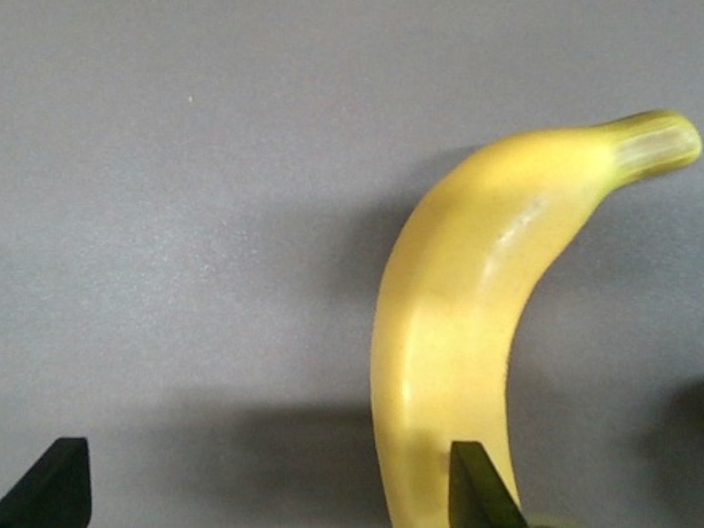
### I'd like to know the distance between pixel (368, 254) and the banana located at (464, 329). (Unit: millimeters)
Close to 47 millimeters.

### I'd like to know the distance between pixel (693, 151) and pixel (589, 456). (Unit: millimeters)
Close to 95 millimeters.

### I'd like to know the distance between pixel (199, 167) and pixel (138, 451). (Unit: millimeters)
Close to 95 millimeters.

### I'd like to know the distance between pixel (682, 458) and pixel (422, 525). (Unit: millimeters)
Close to 88 millimeters.

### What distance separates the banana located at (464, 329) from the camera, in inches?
I'd estimate 6.5 inches.

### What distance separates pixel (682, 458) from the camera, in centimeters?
It's roughly 19.6 centimeters from the lens.

